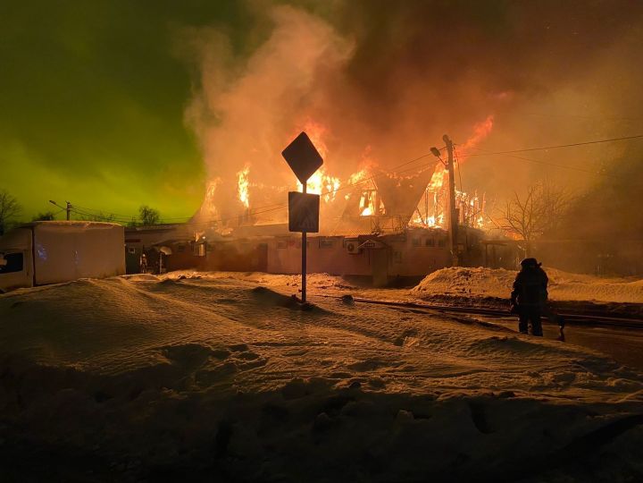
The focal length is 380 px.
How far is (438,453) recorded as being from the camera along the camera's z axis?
228 cm

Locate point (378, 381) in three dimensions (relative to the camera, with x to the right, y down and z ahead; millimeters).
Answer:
(442, 1089, 2924)

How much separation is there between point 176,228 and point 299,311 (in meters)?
49.9

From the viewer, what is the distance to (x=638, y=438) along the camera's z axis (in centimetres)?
231

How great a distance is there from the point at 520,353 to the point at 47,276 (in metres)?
14.6

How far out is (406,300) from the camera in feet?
52.9

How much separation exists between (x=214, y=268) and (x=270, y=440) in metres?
35.2

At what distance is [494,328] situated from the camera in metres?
5.38

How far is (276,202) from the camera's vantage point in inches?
1816

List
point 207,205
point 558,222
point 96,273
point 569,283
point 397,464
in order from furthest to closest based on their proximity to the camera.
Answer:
1. point 207,205
2. point 558,222
3. point 569,283
4. point 96,273
5. point 397,464

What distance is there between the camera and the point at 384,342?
4227 mm

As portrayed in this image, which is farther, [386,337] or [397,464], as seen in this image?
[386,337]

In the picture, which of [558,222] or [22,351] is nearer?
[22,351]

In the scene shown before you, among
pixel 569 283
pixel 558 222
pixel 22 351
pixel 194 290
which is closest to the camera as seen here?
pixel 22 351

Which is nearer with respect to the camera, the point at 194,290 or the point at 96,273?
the point at 194,290

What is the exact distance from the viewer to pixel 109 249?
583 inches

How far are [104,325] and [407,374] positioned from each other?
3.28m

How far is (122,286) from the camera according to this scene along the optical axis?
17.8 ft

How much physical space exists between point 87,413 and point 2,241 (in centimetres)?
1265

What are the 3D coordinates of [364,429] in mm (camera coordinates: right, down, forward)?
(283, 1226, 2447)

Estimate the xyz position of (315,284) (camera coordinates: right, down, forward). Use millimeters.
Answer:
(-368, 2745, 23781)

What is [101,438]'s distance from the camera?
2.76 m

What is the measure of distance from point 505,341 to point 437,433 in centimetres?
220
